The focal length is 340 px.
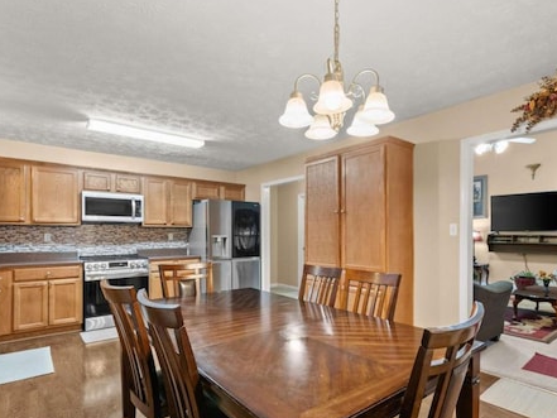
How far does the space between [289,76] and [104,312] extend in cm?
364

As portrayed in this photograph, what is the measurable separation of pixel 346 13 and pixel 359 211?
174cm

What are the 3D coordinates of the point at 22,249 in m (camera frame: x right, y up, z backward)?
(-3.23, -0.53, -4.58)

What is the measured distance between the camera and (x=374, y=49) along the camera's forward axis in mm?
2191

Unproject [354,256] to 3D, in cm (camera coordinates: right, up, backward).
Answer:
(75, -47, -318)

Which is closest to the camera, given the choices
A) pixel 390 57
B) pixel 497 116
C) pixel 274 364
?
pixel 274 364

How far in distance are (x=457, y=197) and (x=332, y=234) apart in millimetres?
1231

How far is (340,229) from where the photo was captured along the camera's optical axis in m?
3.35

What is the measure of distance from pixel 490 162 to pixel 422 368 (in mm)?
7309

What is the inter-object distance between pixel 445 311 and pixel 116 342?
3.51 metres

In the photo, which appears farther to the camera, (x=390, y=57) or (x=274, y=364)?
(x=390, y=57)

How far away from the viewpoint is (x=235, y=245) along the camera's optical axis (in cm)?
532

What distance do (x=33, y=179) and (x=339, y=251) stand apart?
12.6 feet

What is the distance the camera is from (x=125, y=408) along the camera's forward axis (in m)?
1.98

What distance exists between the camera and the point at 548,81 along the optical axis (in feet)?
7.88

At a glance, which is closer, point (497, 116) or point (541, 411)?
point (541, 411)

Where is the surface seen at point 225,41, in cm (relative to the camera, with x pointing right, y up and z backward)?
(-31, 102, -218)

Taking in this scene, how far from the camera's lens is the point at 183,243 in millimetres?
5818

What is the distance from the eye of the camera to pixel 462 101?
2960 millimetres

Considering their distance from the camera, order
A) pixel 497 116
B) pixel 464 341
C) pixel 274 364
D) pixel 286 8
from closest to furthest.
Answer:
pixel 464 341
pixel 274 364
pixel 286 8
pixel 497 116

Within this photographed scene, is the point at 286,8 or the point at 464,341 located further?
the point at 286,8

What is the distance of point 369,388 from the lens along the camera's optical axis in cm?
100

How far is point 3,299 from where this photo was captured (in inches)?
154
